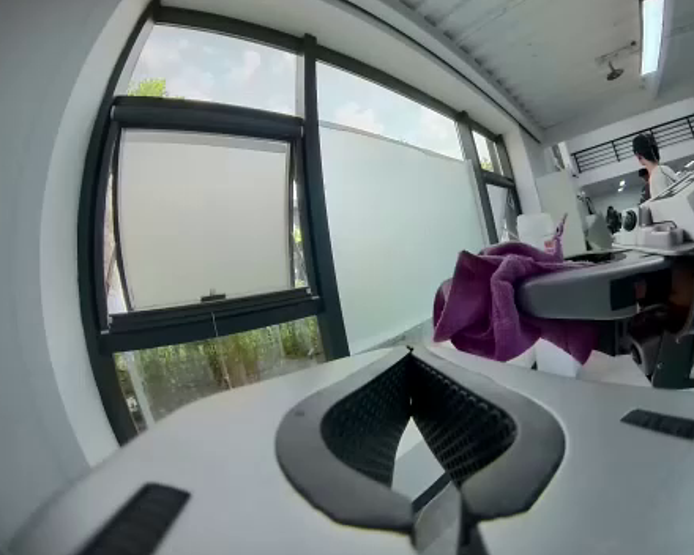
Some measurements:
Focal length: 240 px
1. Can you tell how far the spot at pixel (287,87) is from the camera, in feet? A rough figure will do.
4 feet
2. Can you tell how far the spot at pixel (462,41) is from the camera, in feet? A rough figure will do.
4 feet
3. Can you tell how far the spot at pixel (261,300) is from the camera, in feet? A rough figure will do.
3 feet
4. Can you tell how far the spot at pixel (510,100) is from the camera, in feet? A rough figure will do.
6 feet
